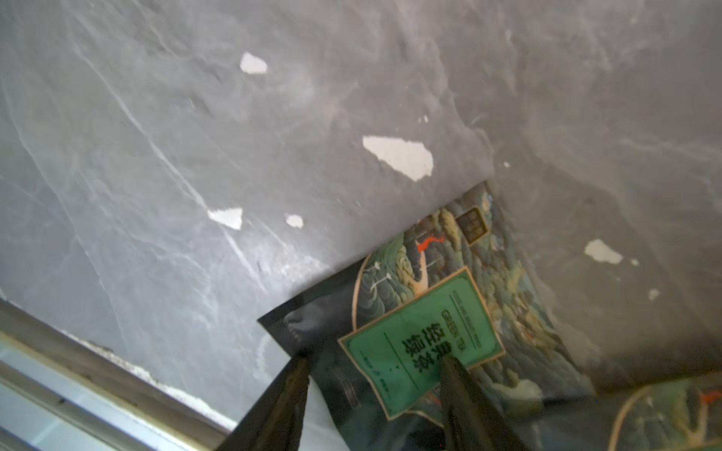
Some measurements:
Question: What move in the plane normal to the approach direction makes the tool tip face the green label at (397, 348) head-on in cm?
Answer: 1.0 right and 1.0 up

